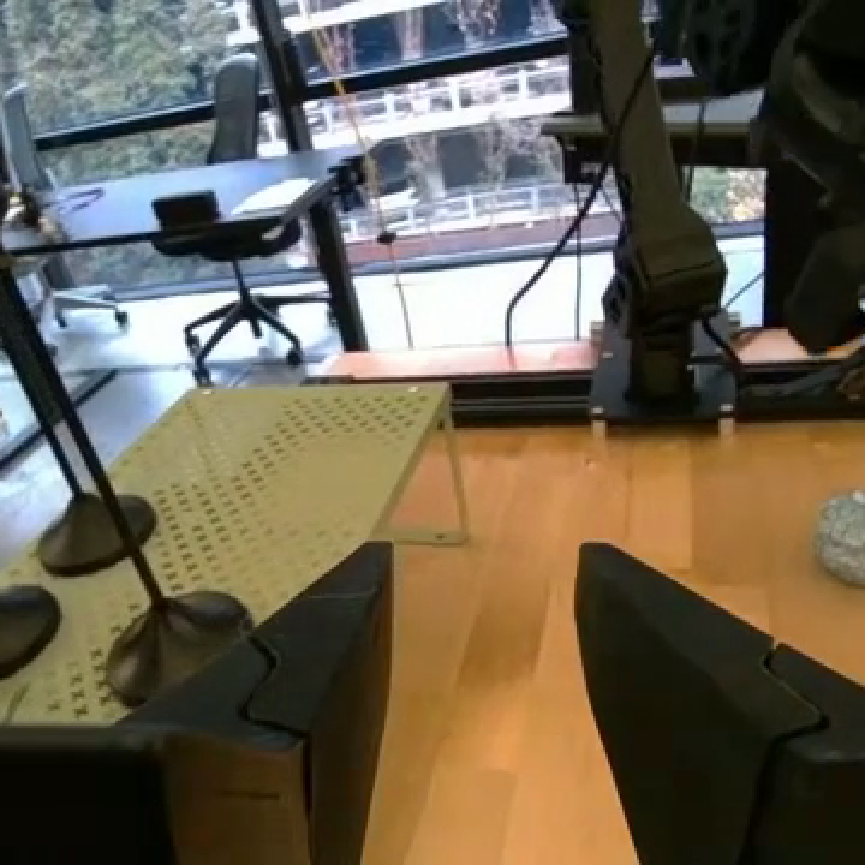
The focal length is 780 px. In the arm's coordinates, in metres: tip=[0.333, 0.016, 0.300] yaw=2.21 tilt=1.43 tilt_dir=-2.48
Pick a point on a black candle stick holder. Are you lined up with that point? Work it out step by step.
Black candle stick holder: pixel (6, 621)
Going straight down, the gripper lands: below the picture
Offset right in the picture ≈ -0.240 m
Offset up in the picture ≈ 0.207 m
Picture right, in the arm's axes = (cos(yaw), sin(yaw)) = (cos(2.21), sin(2.21)) = (-0.597, 0.803)
Picture up, in the arm's axes = (-sin(yaw), cos(yaw)) = (-0.803, -0.597)
Move = offset right × picture right + offset up × picture up = -0.240 × (-0.597, 0.803) + 0.207 × (-0.803, -0.597) = (-0.023, -0.316) m
Target = tip + move = (0.333, 0.016) + (-0.023, -0.316) = (0.310, -0.300) m
Distance to move = √((-0.023)² + (-0.316)²) = 0.317 m
Lined up (within 0.02 m)? 0.317 ≥ 0.02, so no
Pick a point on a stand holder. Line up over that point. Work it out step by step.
Stand holder: pixel (193, 625)
Going straight down, the gripper lands: below the picture
Offset right in the picture ≈ -0.135 m
Offset up in the picture ≈ 0.182 m
Picture right, in the arm's axes = (cos(yaw), sin(yaw)) = (cos(2.21), sin(2.21)) = (-0.597, 0.803)
Picture up, in the arm's axes = (-sin(yaw), cos(yaw)) = (-0.803, -0.597)
Move = offset right × picture right + offset up × picture up = -0.135 × (-0.597, 0.803) + 0.182 × (-0.803, -0.597) = (-0.066, -0.217) m
Target = tip + move = (0.333, 0.016) + (-0.066, -0.217) = (0.267, -0.201) m
Distance to move = √((-0.066)² + (-0.217)²) = 0.227 m
Lined up to begin with (within 0.02 m)? 0.227 ≥ 0.02, so no
